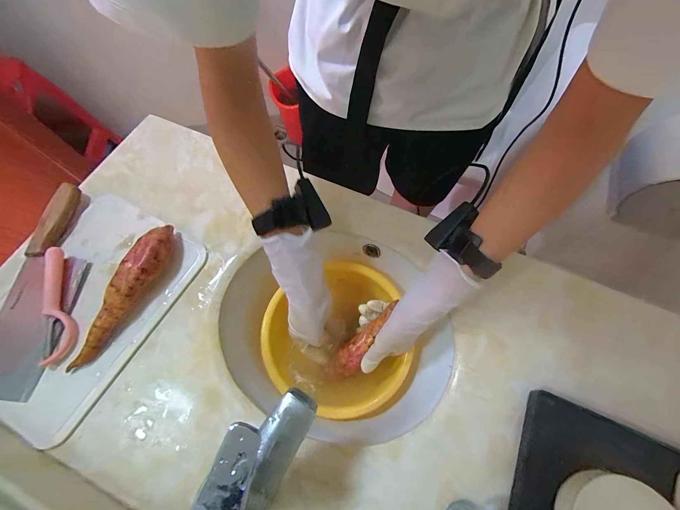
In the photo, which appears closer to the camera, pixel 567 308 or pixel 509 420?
pixel 509 420

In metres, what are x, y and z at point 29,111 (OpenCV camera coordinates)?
(-1.131, -0.523, 1.041)

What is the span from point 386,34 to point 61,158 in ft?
4.893

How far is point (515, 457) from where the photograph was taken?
318 mm

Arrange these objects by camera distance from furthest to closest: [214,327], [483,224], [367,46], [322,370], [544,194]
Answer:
1. [322,370]
2. [214,327]
3. [367,46]
4. [483,224]
5. [544,194]

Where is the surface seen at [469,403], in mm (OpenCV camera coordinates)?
(155, 178, 342)

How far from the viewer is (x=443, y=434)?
0.331 meters

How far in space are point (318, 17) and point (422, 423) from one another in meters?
0.518

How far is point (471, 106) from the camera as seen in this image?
42.8 cm

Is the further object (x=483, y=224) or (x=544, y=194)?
(x=483, y=224)

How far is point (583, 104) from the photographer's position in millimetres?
246

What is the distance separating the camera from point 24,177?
1.013 m

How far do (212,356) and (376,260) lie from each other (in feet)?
0.901

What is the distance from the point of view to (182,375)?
1.179 ft

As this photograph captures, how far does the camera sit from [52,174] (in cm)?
116.9

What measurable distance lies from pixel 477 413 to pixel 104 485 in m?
0.428

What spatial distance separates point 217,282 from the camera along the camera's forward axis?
0.404 meters

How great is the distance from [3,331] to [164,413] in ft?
0.786

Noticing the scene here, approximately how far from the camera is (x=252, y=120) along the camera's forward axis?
30.1 cm

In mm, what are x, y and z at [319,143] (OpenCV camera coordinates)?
(-35, -192, 491)

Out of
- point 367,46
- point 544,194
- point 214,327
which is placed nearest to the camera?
point 544,194

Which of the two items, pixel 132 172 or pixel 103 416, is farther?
pixel 132 172

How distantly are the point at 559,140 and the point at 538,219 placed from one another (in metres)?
0.073
